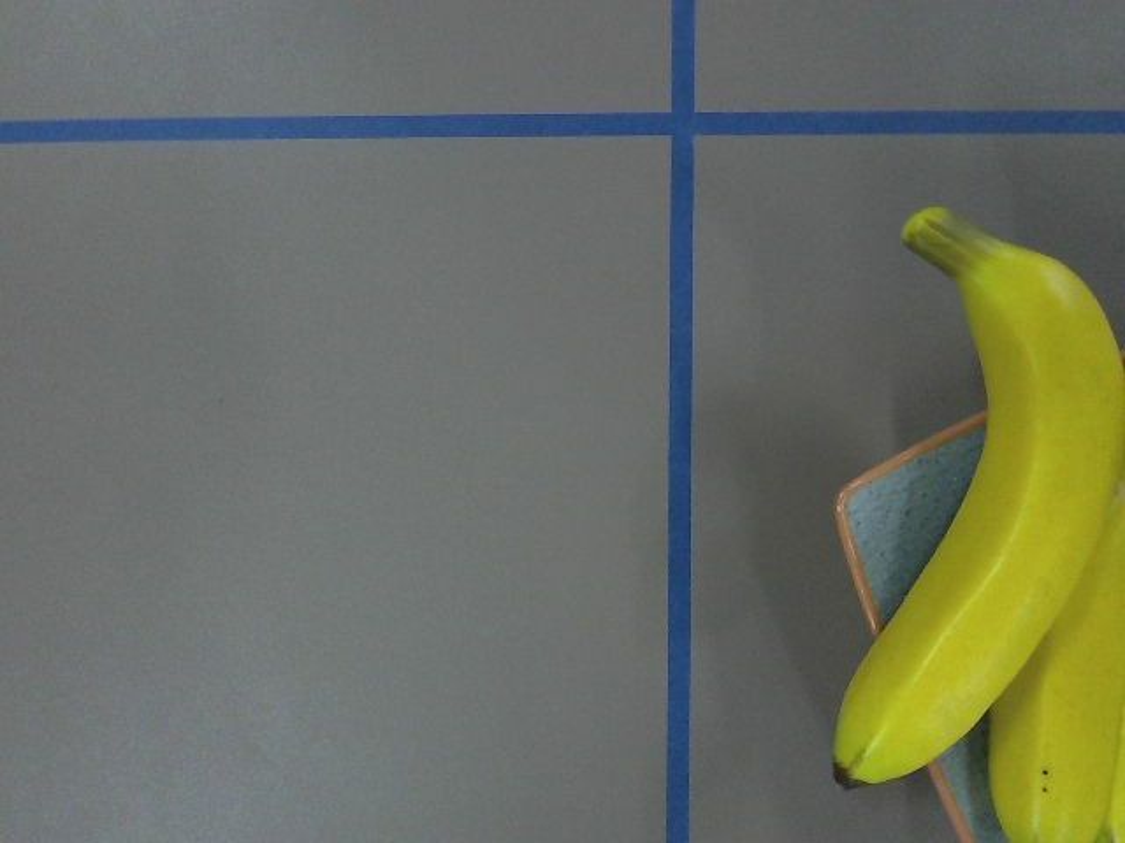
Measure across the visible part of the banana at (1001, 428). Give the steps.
Physical span ≈ 16.4 cm
Opposite edges: (960, 737), (1026, 250)
Span in pixels = √((1026 − 960)² + (737 − 250)²) = 491 px
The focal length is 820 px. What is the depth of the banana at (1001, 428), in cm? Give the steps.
Distance = focal length × physical span / span in pixels = 820 × 16.4 / 491 = 27.4 cm
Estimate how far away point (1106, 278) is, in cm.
35.6
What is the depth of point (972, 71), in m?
0.356
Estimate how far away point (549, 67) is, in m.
0.363
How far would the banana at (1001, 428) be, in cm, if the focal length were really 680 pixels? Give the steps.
Distance = focal length × physical span / span in pixels = 680 × 16.4 / 491 = 22.7 cm
